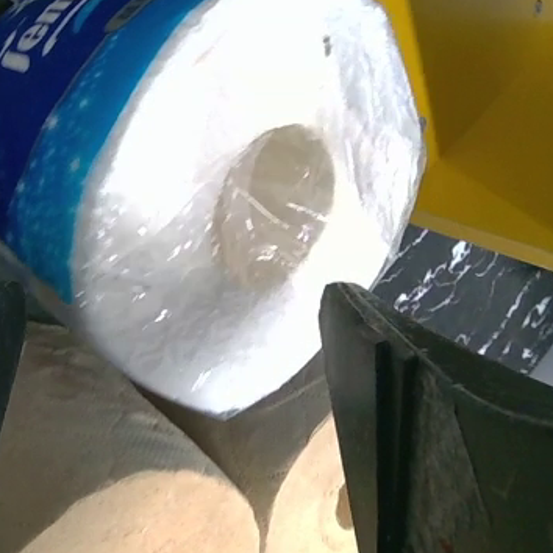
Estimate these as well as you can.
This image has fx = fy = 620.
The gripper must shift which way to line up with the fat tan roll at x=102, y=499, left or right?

left

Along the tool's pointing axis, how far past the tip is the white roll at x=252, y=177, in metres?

0.016m

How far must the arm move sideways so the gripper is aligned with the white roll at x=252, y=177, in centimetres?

right 1.9cm

